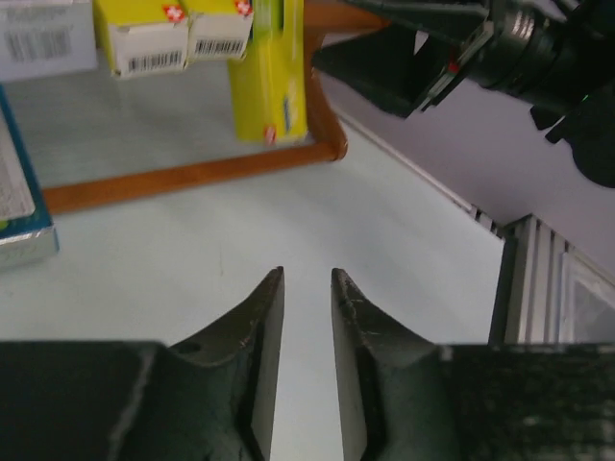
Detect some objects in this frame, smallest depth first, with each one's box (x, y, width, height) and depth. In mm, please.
white box: [0, 0, 97, 83]; 162 mm
yellow box: [94, 0, 94, 79]; 182 mm
yellow box: [181, 0, 72, 61]; 205 mm
blue box: [0, 86, 59, 183]; 232 mm
yellow box: [228, 0, 80, 144]; 239 mm
brown wooden rack: [44, 0, 341, 214]; 272 mm

